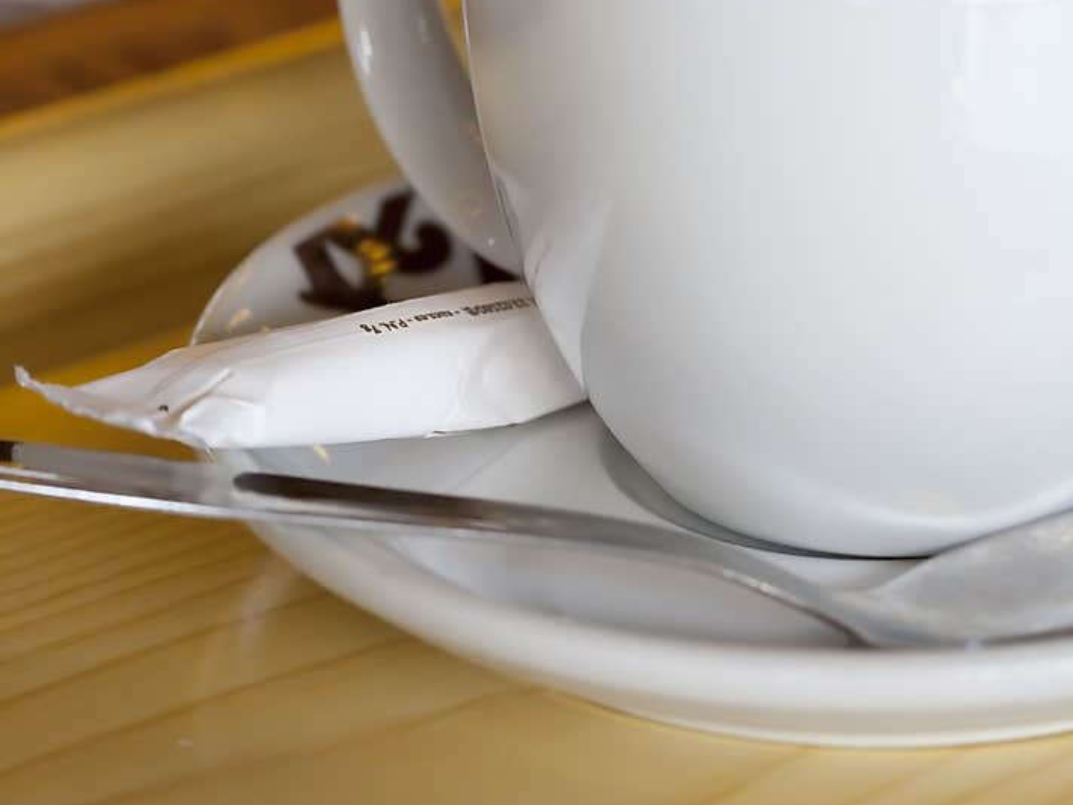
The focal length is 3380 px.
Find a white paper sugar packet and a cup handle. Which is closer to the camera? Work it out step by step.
White paper sugar packet: at (347, 377), depth: about 33.5 cm
Cup handle: at (415, 38), depth: about 38.0 cm
Comparison: 33.5 < 38.0
Closer: white paper sugar packet
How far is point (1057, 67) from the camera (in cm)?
30.3
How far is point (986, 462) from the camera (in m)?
0.32
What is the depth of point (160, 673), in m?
0.33
